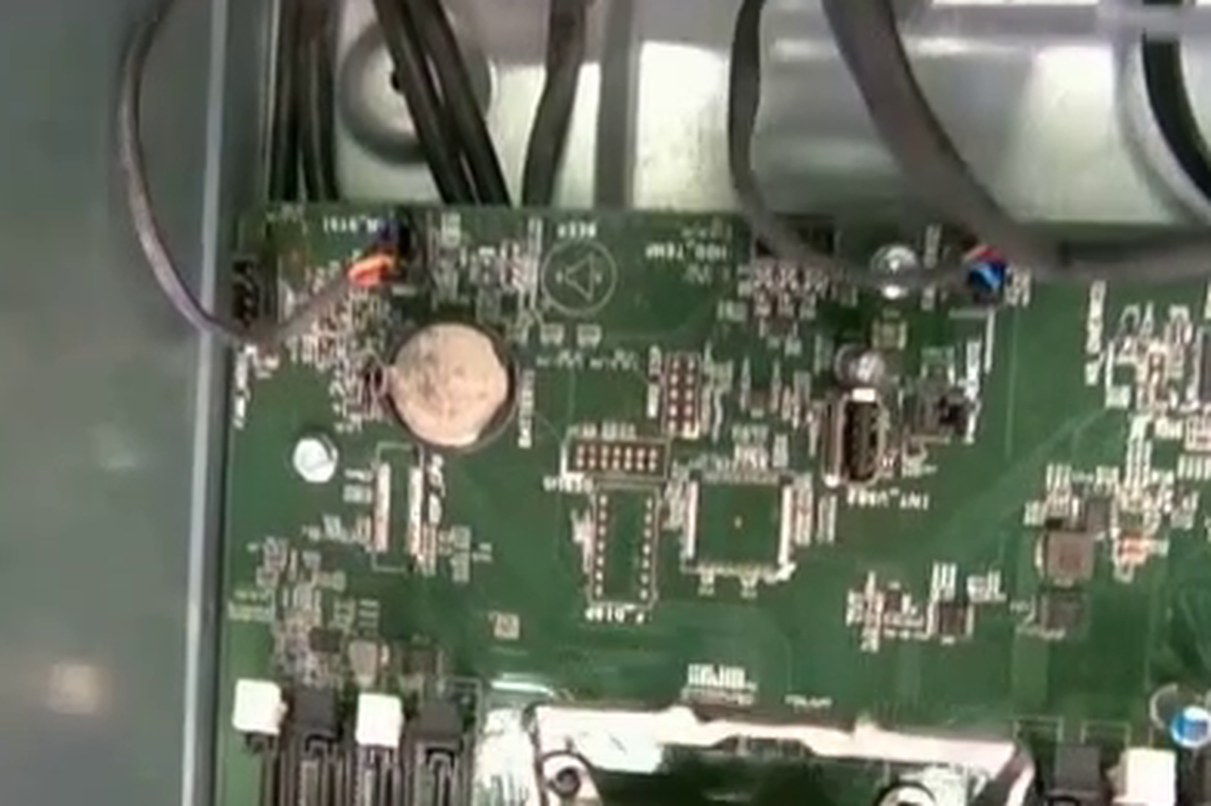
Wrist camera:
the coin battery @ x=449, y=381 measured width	2.1 cm.
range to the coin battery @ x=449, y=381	20.1 cm.
